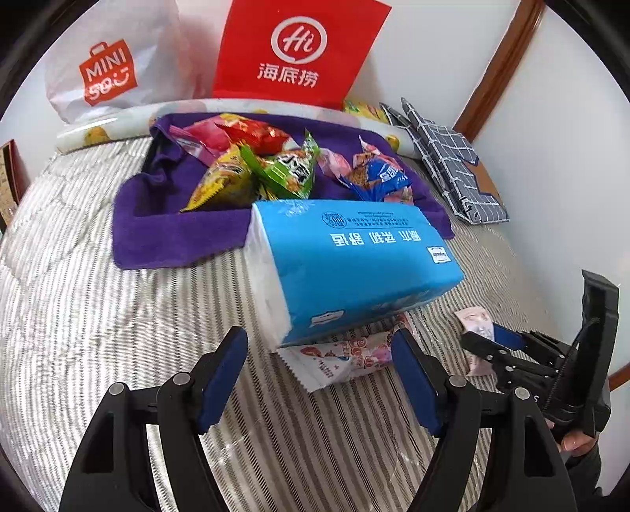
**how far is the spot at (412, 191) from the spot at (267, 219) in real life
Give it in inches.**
8.0 inches.

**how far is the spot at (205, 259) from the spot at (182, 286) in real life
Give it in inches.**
1.2 inches.

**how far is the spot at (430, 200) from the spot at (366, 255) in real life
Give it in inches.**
7.7 inches.

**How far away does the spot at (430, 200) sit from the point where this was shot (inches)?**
11.2 inches.

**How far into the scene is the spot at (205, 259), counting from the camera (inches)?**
6.9 inches.

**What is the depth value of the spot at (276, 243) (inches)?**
5.2 inches.

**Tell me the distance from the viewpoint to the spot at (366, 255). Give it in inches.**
5.7 inches.

